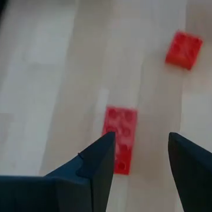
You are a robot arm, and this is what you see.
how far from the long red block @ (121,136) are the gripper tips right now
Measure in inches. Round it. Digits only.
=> 3
